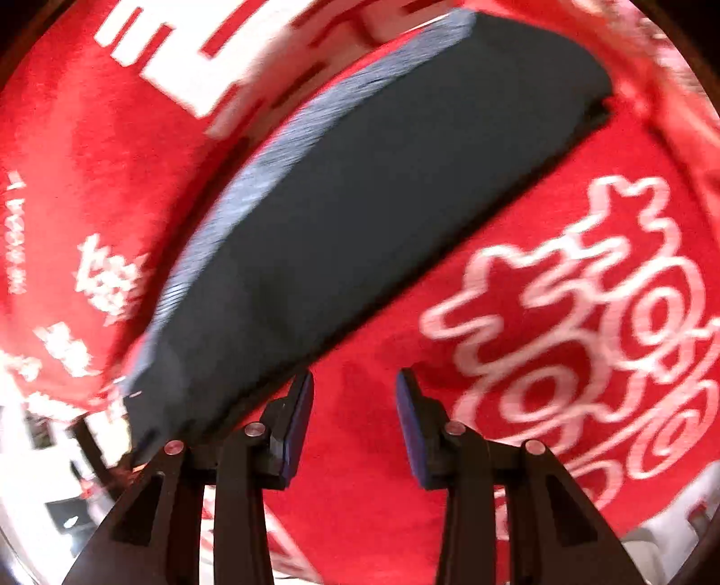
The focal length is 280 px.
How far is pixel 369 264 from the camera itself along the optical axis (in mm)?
167

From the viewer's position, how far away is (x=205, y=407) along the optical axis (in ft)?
0.766
